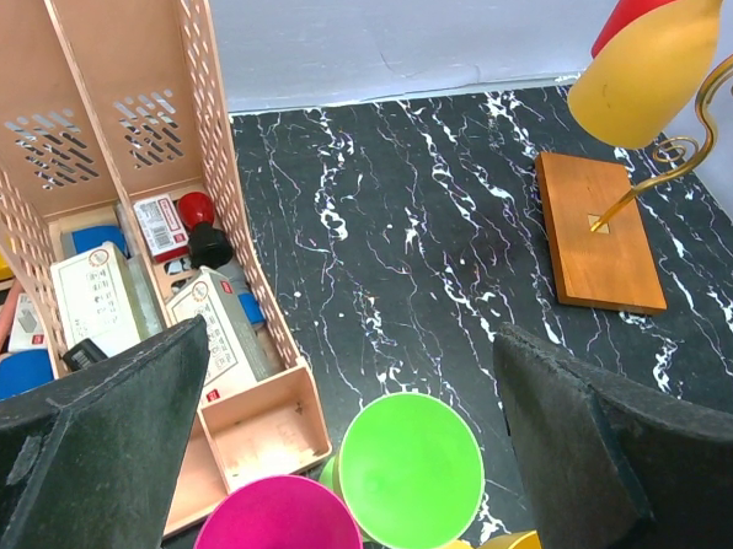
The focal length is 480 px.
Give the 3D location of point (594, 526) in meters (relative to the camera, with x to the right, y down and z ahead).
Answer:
(0.041, 0.045, 0.086)

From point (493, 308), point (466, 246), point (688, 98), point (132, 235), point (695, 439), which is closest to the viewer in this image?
point (695, 439)

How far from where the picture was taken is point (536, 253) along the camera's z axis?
0.569 meters

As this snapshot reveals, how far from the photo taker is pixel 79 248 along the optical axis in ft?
1.439

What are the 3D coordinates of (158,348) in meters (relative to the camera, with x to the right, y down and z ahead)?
(-0.050, 0.018, 0.114)

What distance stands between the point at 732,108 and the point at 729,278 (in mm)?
253

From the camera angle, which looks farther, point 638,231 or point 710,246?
point 710,246

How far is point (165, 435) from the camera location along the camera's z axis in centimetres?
11.5

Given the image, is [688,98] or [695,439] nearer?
[695,439]

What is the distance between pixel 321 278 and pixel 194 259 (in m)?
0.127

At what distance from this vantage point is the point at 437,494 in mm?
295

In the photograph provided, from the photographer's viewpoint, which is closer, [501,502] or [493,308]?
[501,502]

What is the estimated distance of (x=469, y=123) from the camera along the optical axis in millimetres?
659

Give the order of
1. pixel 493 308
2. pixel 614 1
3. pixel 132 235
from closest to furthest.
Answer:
pixel 132 235
pixel 493 308
pixel 614 1

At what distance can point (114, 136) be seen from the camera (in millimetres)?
419

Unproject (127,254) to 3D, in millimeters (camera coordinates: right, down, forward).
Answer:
(-229, -19, 454)

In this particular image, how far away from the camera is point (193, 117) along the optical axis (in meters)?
0.437

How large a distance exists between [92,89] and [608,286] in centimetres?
53.7

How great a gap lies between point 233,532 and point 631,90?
41.9cm

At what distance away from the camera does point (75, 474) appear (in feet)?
0.258

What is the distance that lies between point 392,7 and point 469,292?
35.1 cm

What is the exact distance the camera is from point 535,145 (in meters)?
0.661

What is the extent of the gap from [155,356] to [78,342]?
1.055 ft
